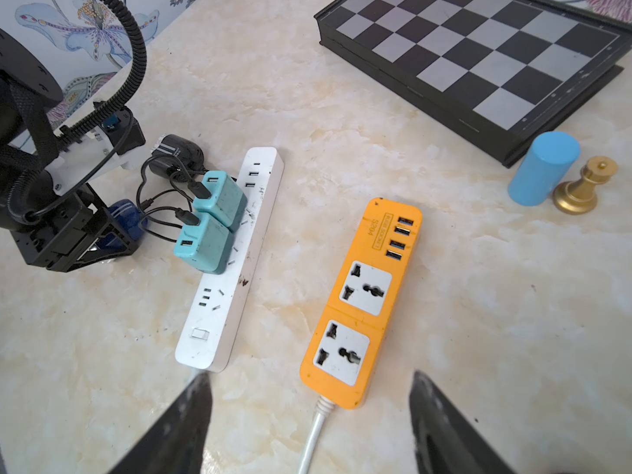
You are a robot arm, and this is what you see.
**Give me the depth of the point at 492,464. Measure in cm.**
6.7 cm.

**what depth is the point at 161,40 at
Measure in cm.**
56.7 cm.

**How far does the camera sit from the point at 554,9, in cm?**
30.5 cm.

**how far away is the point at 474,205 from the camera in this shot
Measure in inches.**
10.9 in.

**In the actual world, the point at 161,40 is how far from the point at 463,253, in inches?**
25.9 in.

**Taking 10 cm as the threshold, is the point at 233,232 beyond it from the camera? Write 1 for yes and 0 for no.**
1

